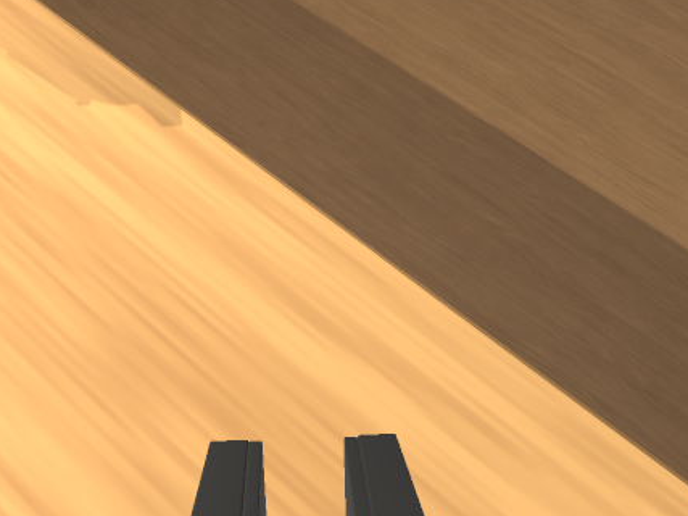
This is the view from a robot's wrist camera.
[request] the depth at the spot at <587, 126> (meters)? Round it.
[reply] about 1.02m
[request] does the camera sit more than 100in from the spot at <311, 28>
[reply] no
